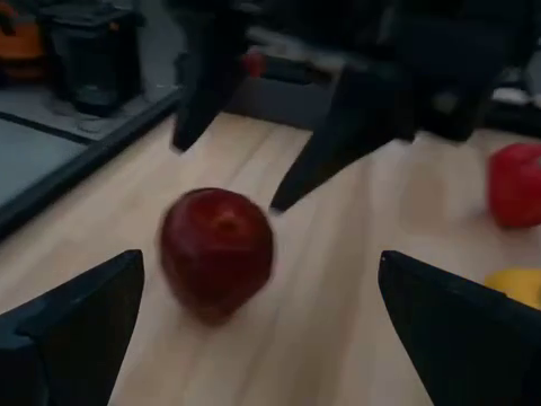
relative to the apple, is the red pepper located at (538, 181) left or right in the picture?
Right.
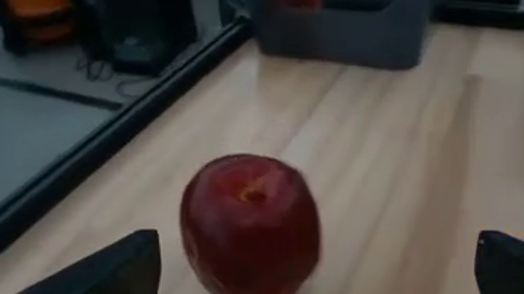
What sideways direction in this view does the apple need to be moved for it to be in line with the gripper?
Right.
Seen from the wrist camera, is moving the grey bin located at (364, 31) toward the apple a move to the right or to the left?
Left.
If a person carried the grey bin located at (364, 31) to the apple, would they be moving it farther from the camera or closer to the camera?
Closer.
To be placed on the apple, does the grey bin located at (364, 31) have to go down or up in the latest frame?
Down.
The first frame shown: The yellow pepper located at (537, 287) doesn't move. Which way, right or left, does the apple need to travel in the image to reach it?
Right.
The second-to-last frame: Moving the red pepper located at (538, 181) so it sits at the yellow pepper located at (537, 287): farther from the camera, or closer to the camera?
Closer.
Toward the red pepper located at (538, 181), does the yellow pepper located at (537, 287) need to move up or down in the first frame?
Up.
